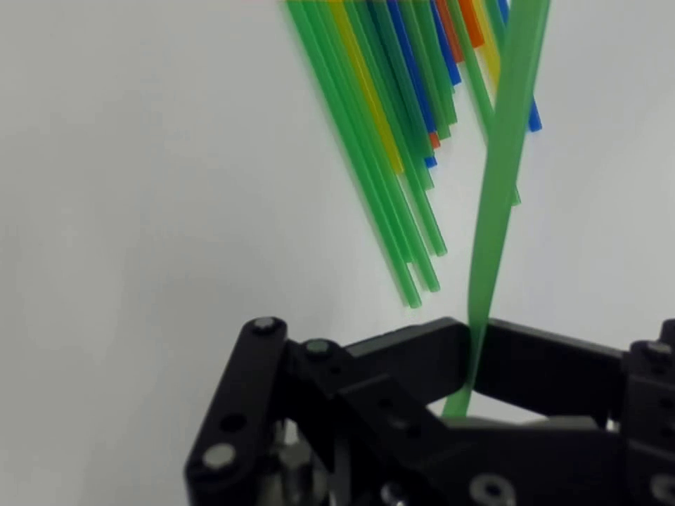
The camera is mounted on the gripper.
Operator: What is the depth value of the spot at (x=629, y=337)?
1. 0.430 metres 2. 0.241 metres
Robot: 1
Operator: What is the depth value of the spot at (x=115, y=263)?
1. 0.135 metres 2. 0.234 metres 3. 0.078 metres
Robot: 2
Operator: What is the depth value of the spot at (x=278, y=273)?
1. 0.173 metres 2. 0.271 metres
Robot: 2
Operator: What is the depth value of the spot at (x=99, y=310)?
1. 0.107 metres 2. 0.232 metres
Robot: 2
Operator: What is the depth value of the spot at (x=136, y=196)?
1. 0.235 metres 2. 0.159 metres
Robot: 1
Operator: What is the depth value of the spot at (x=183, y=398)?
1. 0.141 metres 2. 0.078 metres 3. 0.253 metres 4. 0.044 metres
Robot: 3
